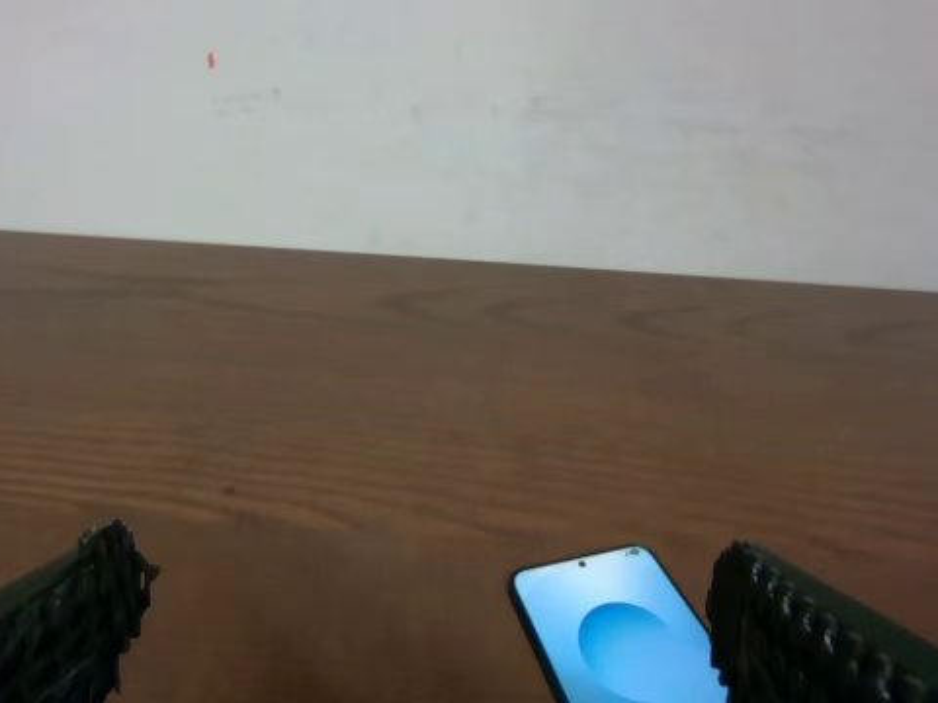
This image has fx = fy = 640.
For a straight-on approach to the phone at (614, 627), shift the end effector 81 millimetres right and 153 millimetres down.
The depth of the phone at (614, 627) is 271 millimetres.
